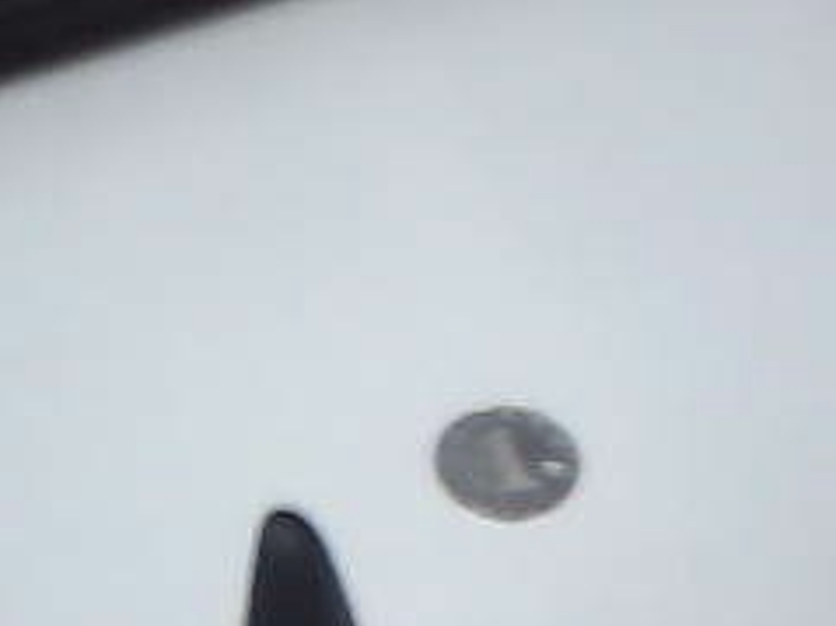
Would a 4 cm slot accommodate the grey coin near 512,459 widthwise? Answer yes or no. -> yes
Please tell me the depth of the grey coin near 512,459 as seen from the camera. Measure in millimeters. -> 208 mm
